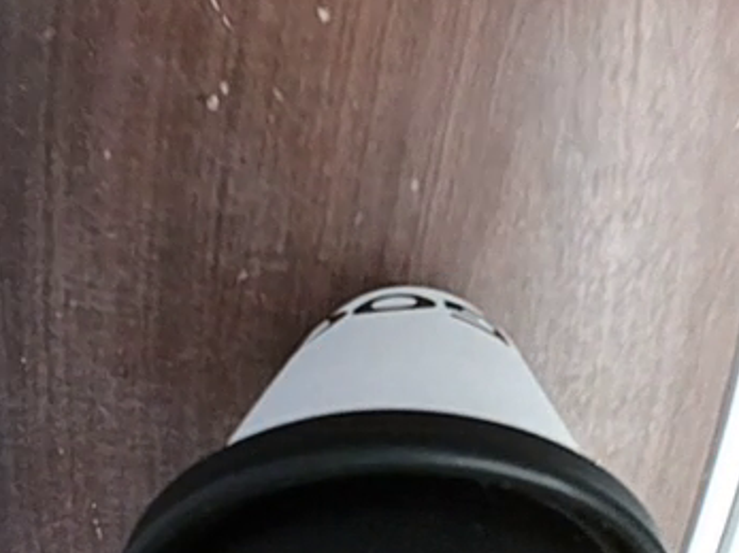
> dist point (708, 479) to point (133, 128)?
[A] 197.8 centimeters
[B] 23.0 centimeters
[C] 96.5 centimeters
[D] 47.1 centimeters
[B]
> Looking at this photo, is point (708, 479) or point (407, 307) farther from where the picture was taken?
[A] point (407, 307)
[B] point (708, 479)
[B]
> Which of point (584, 9) or point (324, 445) is the shorter distance from the camera?
[A] point (584, 9)
[B] point (324, 445)
[B]
> Checking: how far is point (154, 39) from my camera right now?
[A] 21.8 centimeters
[B] 4.7 centimeters
[C] 7.9 centimeters
[D] 13.1 centimeters
[A]
> What is the distance between the camera and point (133, 128)?
[A] 33.1 centimeters
[B] 22.2 centimeters
[C] 14.9 centimeters
[B]
> From the camera, how far is point (618, 64)?
[A] 21.3 centimeters
[B] 14.4 centimeters
[A]
